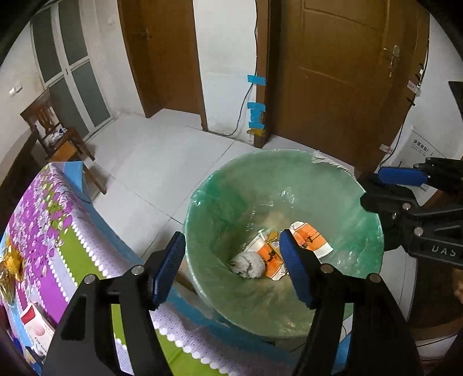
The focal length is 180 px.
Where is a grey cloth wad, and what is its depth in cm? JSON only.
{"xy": [248, 265], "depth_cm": 27.5}
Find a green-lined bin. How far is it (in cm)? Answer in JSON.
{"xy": [341, 185], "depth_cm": 22.9}
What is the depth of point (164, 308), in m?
0.127
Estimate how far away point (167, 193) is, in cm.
112.2
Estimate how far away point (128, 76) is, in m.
1.364
